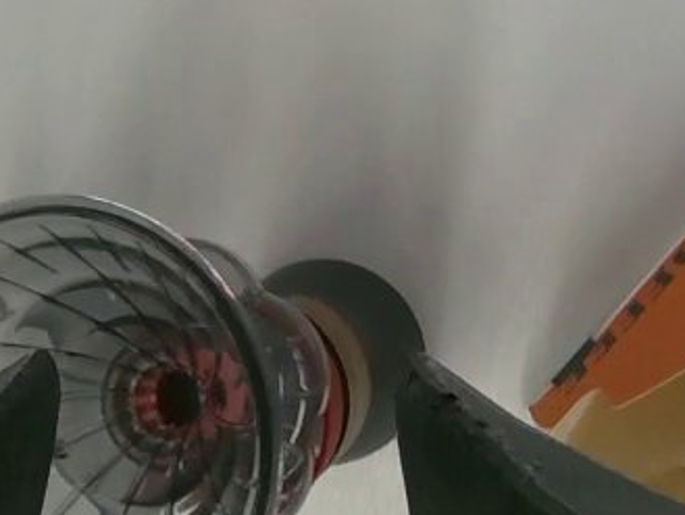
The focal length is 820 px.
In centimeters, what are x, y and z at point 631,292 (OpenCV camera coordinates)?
(11.4, 1.4, 34.0)

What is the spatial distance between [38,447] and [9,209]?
68 millimetres

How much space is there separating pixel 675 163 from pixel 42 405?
11.04 inches

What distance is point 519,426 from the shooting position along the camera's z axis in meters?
0.112

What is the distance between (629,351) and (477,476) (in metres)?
0.201

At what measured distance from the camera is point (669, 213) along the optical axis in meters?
0.337

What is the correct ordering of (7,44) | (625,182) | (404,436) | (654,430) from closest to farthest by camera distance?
(404,436) < (654,430) < (625,182) < (7,44)

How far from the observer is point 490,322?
0.355 meters

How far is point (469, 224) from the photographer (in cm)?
35.6

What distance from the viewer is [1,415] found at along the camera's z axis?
107 mm

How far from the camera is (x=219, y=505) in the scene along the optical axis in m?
0.181

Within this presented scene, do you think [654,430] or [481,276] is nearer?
[654,430]

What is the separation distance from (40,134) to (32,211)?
0.838 ft

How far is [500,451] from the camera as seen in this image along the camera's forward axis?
0.101 m

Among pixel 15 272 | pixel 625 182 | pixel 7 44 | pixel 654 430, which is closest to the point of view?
pixel 15 272

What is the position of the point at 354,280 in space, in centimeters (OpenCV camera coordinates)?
(0.5, 1.0, 35.7)

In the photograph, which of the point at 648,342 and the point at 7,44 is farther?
the point at 7,44

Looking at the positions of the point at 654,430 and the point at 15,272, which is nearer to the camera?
the point at 15,272

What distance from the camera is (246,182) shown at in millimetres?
381

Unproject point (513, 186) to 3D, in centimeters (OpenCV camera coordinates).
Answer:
(7.0, -3.0, 35.2)

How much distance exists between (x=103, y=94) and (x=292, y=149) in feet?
0.343

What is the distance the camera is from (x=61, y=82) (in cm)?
40.5

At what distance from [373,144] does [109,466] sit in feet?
0.687
